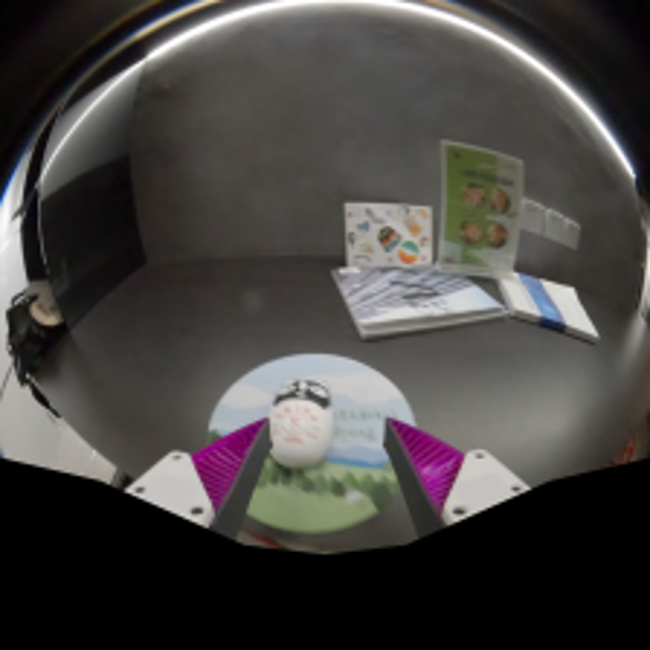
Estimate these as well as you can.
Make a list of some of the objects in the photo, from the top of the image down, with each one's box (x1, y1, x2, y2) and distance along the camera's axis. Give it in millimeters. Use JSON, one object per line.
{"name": "green sign", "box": [438, 142, 522, 276], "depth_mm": 413}
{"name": "white illustrated card", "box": [345, 203, 432, 267], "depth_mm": 545}
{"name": "white book", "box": [334, 267, 508, 340], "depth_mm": 424}
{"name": "round landscape mouse pad", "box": [209, 354, 415, 534], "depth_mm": 196}
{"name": "white computer mouse", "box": [270, 380, 334, 467], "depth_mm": 222}

